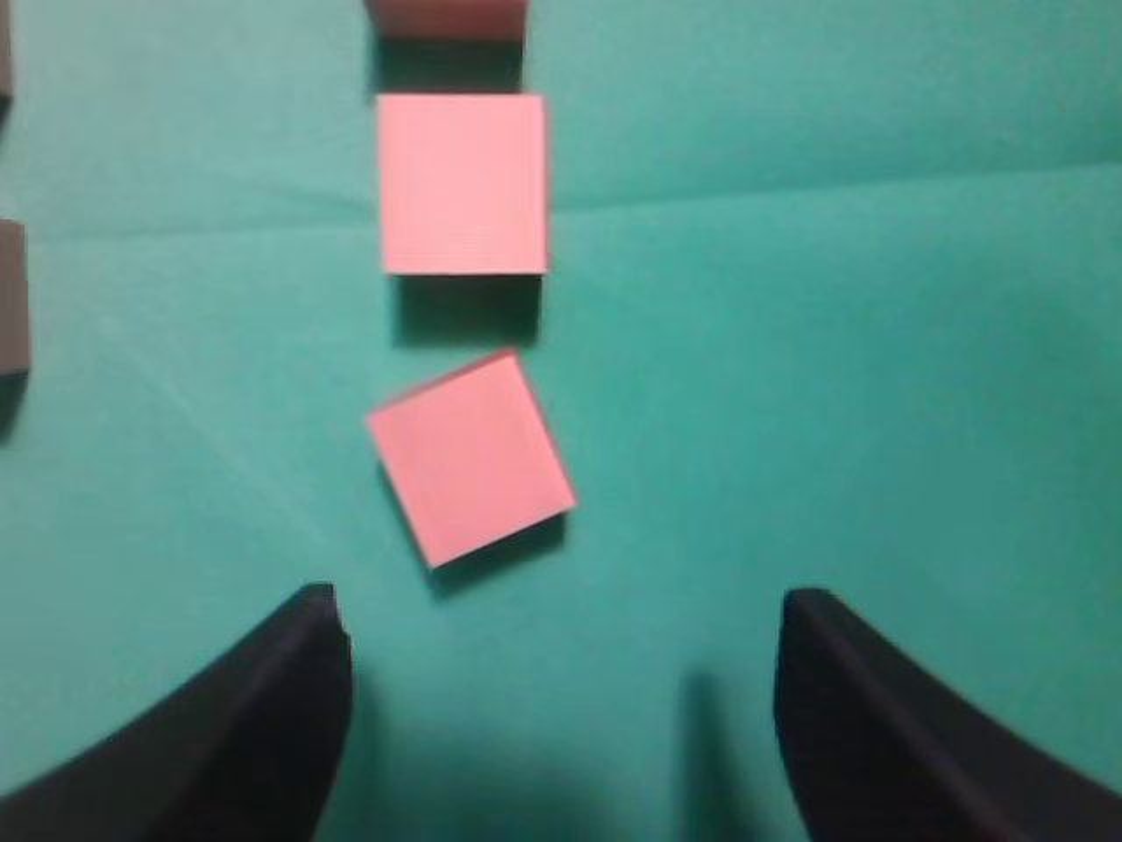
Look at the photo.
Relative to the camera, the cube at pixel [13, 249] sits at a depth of 16.6 cm.
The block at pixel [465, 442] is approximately 2.9 cm in width.
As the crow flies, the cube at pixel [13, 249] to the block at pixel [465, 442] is 9.6 cm.
